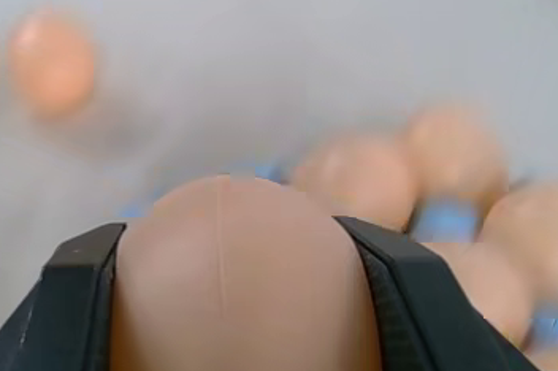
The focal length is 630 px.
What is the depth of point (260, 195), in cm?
8.8
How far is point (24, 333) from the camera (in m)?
0.066
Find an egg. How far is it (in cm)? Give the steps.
Location: (357, 175)
Opposite edges: (303, 161), (416, 190)
Size in pixels = sqrt((416 - 303)^2 + (190 - 161)^2) = 117 px
Actual size: about 3.9 cm
Distance from the camera = focal length * actual size / size in pixels = 630 * 3.9 / 117 = 21.0 cm
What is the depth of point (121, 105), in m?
0.307
